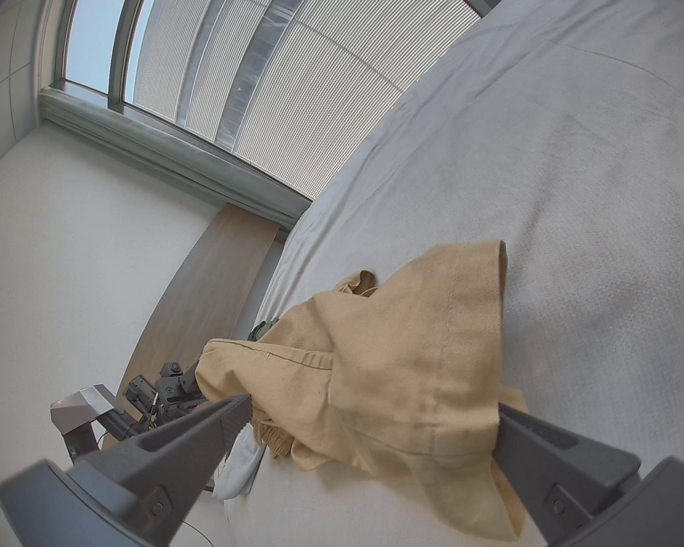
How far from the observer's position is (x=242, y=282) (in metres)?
1.170

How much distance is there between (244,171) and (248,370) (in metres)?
1.294

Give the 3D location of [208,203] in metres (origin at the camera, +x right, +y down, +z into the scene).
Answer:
(-0.898, -0.473, 1.379)

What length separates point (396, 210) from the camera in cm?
33.6

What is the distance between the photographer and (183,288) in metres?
1.001

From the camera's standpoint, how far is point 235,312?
107.0cm

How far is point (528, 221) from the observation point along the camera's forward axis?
13.5cm

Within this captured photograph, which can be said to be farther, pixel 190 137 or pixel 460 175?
pixel 190 137

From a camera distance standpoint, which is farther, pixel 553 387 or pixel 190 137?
pixel 190 137

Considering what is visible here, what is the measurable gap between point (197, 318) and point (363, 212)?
3.129 feet

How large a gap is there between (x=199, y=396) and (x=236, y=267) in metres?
0.977

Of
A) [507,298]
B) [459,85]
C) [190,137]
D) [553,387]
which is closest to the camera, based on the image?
[553,387]

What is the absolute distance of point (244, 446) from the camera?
0.402m

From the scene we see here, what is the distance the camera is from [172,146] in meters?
1.035

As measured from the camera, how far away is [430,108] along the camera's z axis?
41.8 cm

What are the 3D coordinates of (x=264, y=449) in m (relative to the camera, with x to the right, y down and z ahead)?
(-0.163, 0.354, 0.375)

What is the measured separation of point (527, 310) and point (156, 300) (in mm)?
1328

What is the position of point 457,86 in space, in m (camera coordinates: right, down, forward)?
(0.227, -0.385, 0.347)

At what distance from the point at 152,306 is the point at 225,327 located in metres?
0.389

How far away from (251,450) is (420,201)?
56.3cm

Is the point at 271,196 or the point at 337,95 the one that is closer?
the point at 337,95

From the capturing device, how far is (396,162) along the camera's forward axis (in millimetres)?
429

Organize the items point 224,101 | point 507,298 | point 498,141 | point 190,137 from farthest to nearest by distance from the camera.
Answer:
point 190,137 → point 224,101 → point 498,141 → point 507,298
